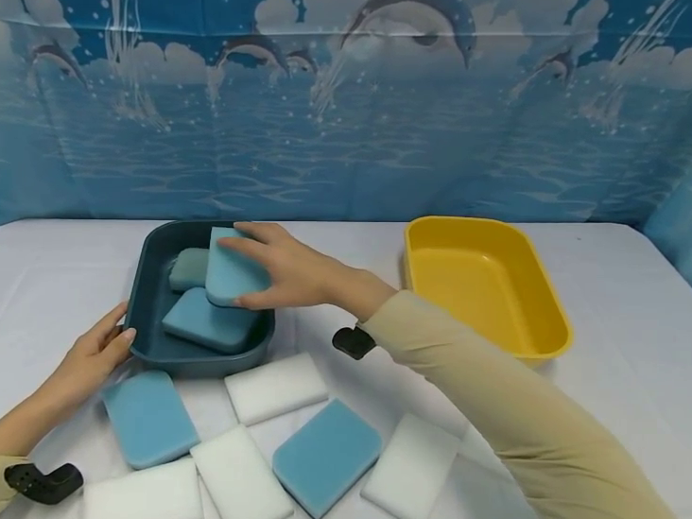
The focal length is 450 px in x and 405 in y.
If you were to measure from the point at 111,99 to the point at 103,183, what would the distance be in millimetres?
150

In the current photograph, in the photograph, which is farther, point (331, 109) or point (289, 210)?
point (289, 210)

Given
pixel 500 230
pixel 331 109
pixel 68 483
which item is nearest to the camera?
pixel 68 483

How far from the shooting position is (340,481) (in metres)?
0.401

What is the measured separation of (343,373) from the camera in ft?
1.699

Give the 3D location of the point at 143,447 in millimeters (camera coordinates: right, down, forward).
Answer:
(-192, 199, 398)

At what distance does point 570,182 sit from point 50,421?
73.7 centimetres

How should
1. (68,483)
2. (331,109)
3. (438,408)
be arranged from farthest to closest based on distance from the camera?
1. (331,109)
2. (438,408)
3. (68,483)

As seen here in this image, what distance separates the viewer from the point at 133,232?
673 millimetres

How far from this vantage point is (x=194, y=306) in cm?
51.7

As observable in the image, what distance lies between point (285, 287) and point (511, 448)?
226 mm

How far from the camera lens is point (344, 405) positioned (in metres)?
0.460

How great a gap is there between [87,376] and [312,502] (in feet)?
0.792

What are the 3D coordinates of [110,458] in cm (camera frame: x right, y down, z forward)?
(-22.6, 21.4, 39.9)

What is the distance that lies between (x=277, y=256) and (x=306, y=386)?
0.167 metres

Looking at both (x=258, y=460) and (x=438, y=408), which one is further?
(x=438, y=408)

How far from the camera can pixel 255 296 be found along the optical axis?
1.427 feet

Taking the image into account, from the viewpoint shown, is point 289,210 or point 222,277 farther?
point 289,210

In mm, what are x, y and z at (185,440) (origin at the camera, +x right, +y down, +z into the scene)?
(-156, 196, 414)

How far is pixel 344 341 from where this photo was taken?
44.4 centimetres

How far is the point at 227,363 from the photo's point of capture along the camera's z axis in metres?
0.484

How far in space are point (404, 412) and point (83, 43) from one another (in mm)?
560

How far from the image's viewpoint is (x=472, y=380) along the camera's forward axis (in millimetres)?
350
